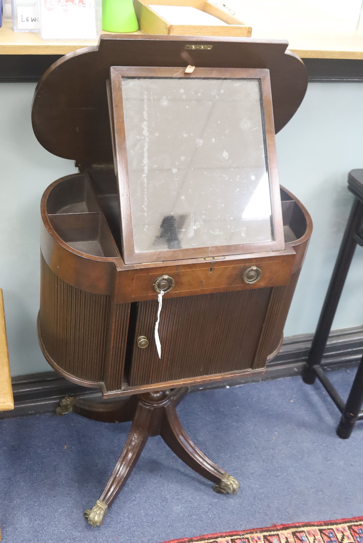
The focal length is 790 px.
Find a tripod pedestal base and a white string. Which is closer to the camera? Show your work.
Tripod pedestal base: pixel (141, 429), depth ≈ 210.4 cm
White string: pixel (157, 324), depth ≈ 171.4 cm
Depths: 171.4 < 210.4
Closer to the camera: white string
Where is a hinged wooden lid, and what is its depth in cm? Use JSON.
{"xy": [90, 67], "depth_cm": 159.1}
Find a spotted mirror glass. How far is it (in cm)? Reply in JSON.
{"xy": [197, 162], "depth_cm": 168.9}
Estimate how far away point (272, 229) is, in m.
1.724
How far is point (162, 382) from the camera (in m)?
1.847
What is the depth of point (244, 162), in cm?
172.3
